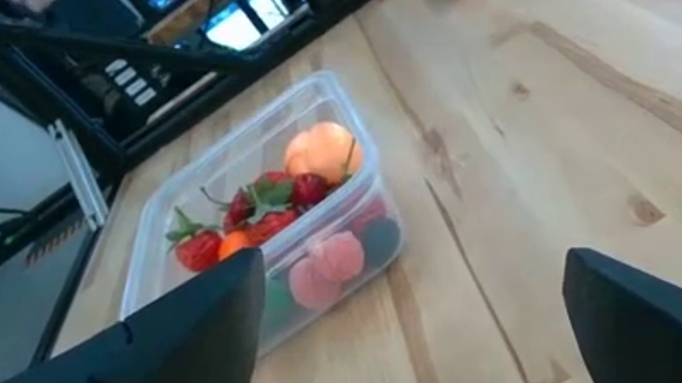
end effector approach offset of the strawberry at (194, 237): 9.2 in
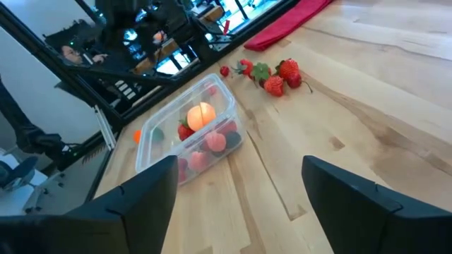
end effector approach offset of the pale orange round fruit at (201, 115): 10.5 in
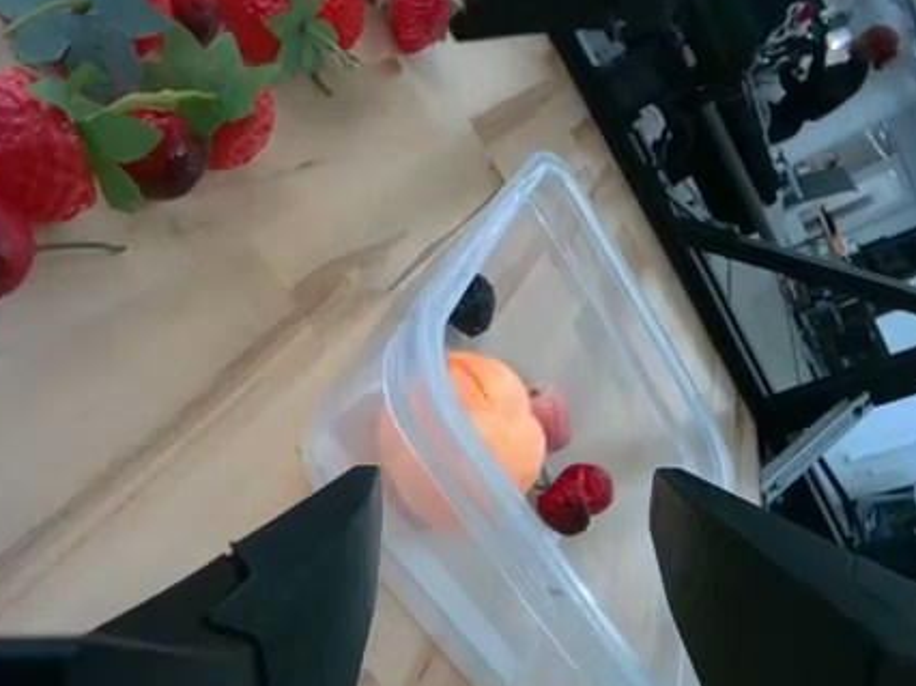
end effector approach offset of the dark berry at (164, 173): 3.5 in
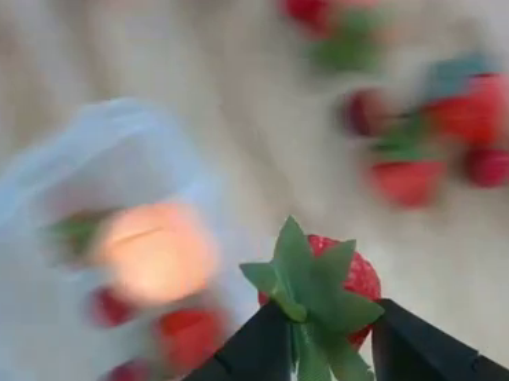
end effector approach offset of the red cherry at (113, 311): 5.1 in
